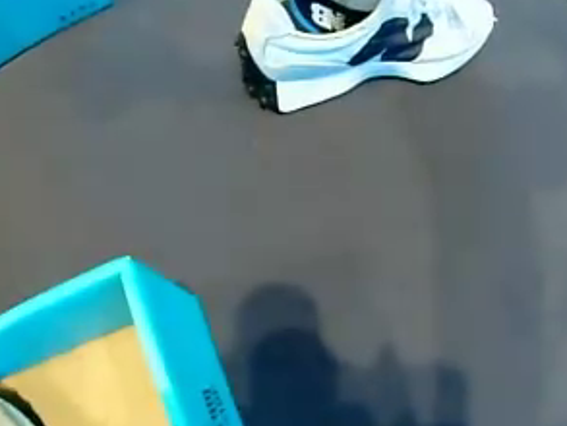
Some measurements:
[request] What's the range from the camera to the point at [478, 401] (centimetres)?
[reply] ~30.1 centimetres
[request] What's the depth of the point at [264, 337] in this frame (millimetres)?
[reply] ~323 millimetres
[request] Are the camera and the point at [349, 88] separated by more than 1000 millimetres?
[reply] no
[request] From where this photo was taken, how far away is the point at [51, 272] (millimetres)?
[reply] ~347 millimetres
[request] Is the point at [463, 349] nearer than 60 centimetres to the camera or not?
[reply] yes
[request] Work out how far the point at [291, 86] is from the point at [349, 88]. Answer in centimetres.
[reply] ~6.1 centimetres
